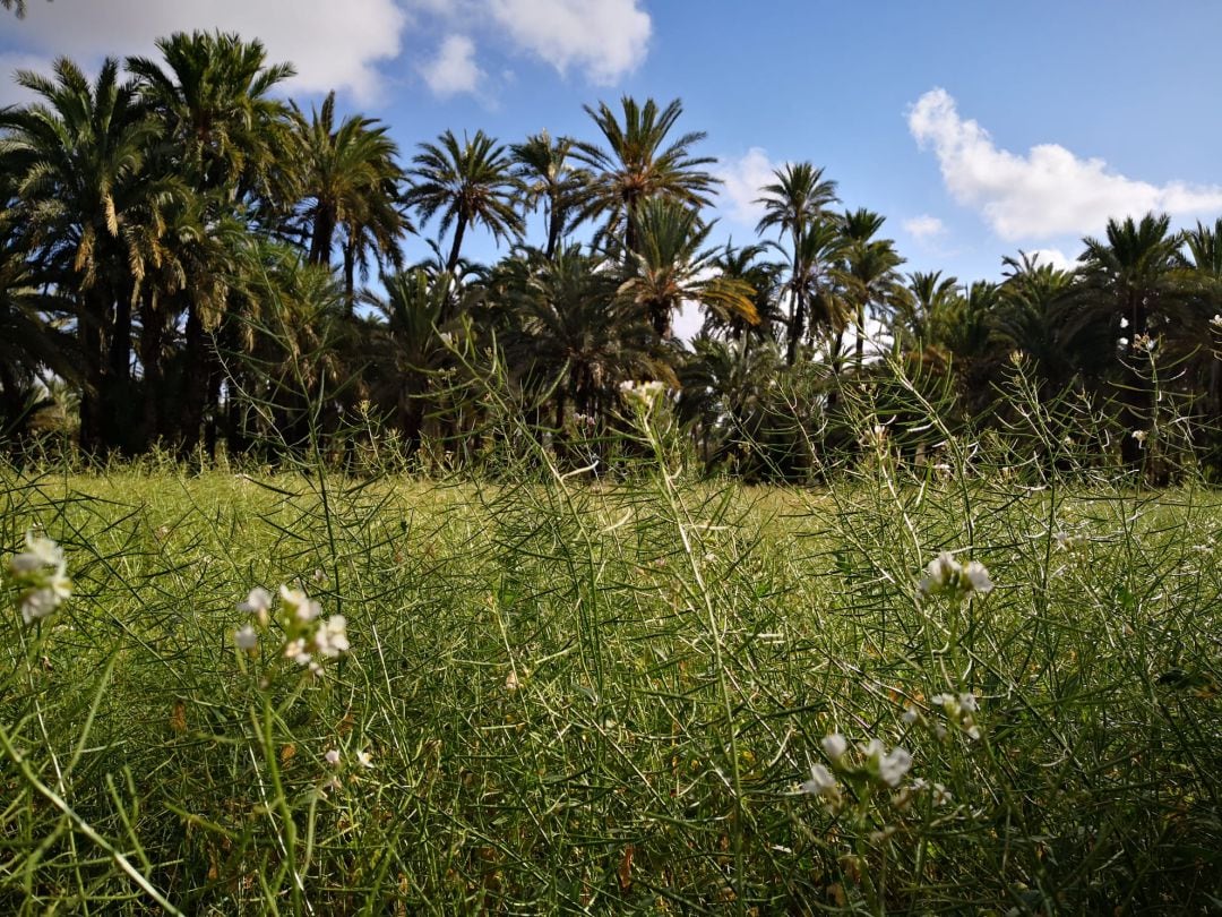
- What's the distance to the white flower at (40,577) from the camera position?
Options: 0.54 metres | 0.37 metres | 1.15 metres | 0.79 metres
- 0.37 metres
